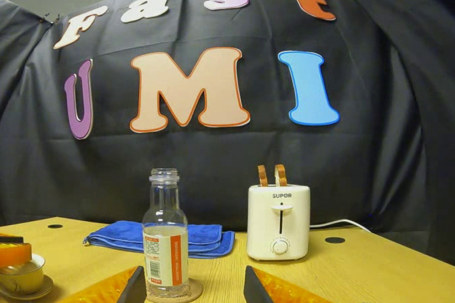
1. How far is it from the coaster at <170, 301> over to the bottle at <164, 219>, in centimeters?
12.8 cm.
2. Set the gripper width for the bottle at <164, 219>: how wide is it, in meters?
0.054 m.
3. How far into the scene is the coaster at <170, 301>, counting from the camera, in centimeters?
24.2 cm.
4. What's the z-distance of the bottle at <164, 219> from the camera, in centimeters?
25.6 cm.
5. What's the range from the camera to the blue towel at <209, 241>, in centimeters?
47.2 cm.
